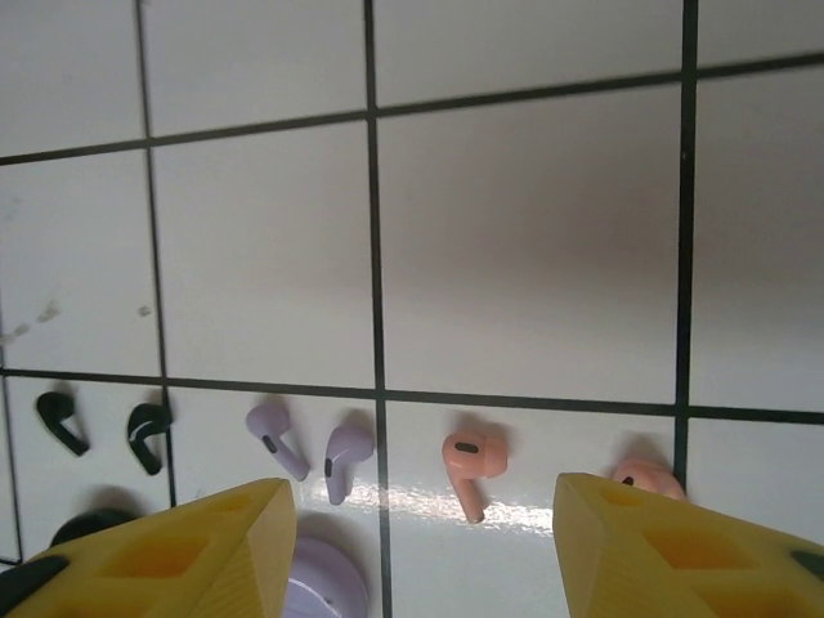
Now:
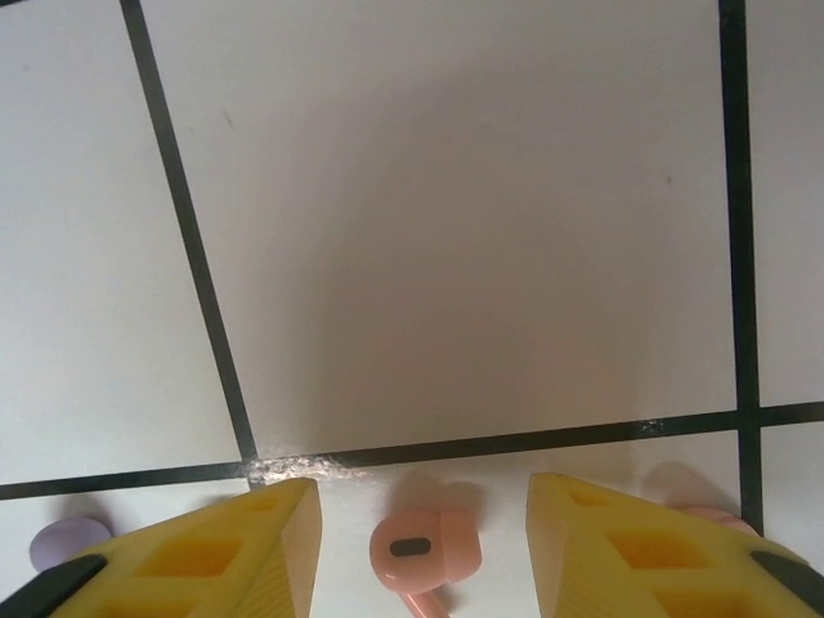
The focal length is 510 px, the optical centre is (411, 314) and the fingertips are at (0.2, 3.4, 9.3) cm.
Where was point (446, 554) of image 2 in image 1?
[486, 458]
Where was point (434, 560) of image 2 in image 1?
[479, 459]
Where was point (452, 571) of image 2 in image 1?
[489, 469]
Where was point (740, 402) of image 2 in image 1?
[677, 399]
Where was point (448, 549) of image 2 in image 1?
[488, 455]
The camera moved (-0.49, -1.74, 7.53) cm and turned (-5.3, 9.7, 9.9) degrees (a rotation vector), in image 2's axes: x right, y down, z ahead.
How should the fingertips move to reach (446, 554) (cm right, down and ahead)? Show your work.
Match in image 1: (486, 458)
Lens distortion: small
Corrected for the turn = (486, 458) rotated by (5.3, -9.7, -9.9) degrees = (418, 400)
Parallax in y = 400 − 554 = -154 px
Pixels from centre = 400 − 314 = 86 px
Depth = (focal length × move down − pixels from centre × move ahead) / parallax = (510 × (-1.74) − 86 × 7.53) / (-154) = (-887.4 − 647.58) / (-154) = -1534.98 / (-154) = 10.0 cm
Right of the camera = (x − centre x) × depth / focal length = (446 − 411) × 10.0 / 510 = 0.7 cm
Down from the camera = (y − centre y) × depth / focal length = (554 − 314) × 10.0 / 510 = 4.7 cm
From the fingertips = (right, down, depth) − fingertips = (0.7, 4.7, 10.0) − (0.2, 3.4, 9.3) = (0.5, 1.3, 0.7) cm
Between the fingers? maybe
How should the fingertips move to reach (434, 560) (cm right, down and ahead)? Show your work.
Match in image 1: (479, 459)
Lens distortion: small
Corrected for the turn = (479, 459) rotated by (5.3, -9.7, -9.9) degrees = (411, 402)
Parallax in y = 402 − 560 = -158 px
Pixels from centre = 402 − 314 = 88 px
Depth = (focal length × move down − pixels from centre × move ahead) / parallax = (510 × (-1.74) − 88 × 7.53) / (-158) = (-887.4 − 662.64) / (-158) = -1550.04 / (-158) = 9.8 cm
Right of the camera = (x − centre x) × depth / focal length = (434 − 411) × 9.8 / 510 = 0.4 cm
Down from the camera = (y − centre y) × depth / focal length = (560 − 314) × 9.8 / 510 = 4.7 cm
From the fingertips = (right, down, depth) − fingertips = (0.4, 4.7, 9.8) − (0.2, 3.4, 9.3) = (0.2, 1.3, 0.5) cm
Between the fingers? maybe
